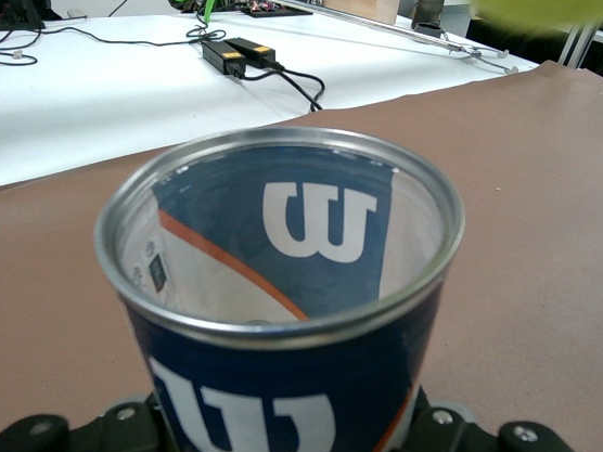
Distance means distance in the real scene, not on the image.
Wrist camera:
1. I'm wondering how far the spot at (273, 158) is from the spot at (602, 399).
They're about 11.9 in apart.
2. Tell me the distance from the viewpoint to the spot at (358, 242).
It's roughly 5.5 in from the lens.
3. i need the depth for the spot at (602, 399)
It's about 11.1 in away.
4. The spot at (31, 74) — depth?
That's 26.9 in.
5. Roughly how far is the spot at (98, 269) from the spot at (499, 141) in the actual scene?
I get 21.5 in.
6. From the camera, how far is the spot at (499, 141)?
Estimated at 23.7 in.
